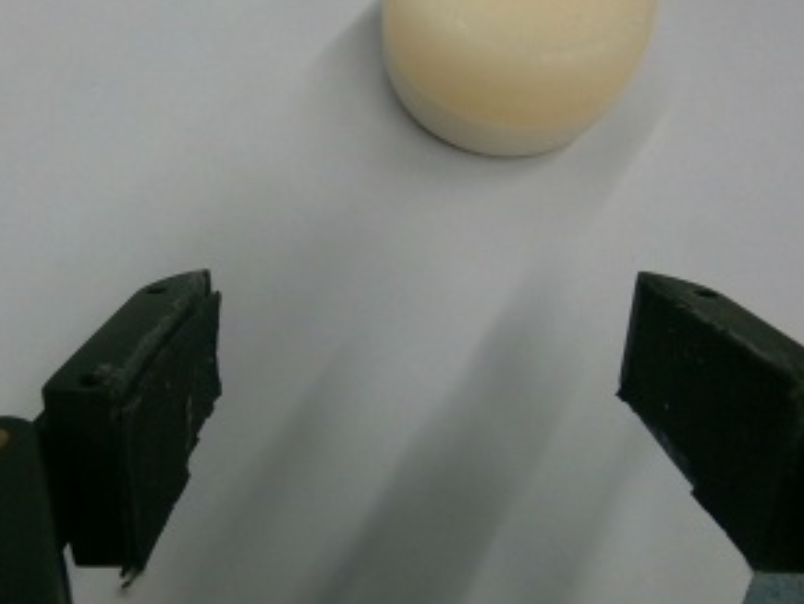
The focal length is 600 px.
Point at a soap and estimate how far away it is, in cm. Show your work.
Pixel: (519, 40)
Edges: (383, 48), (644, 48)
Size in the image = 644 - 383 = 261 px
Physical size: about 6.0 cm
Distance from the camera = focal length * physical size / size in the image = 600 * 6.0 / 261 = 13.8 cm
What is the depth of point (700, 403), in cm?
8.1
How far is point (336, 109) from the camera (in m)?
0.169
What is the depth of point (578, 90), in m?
0.131
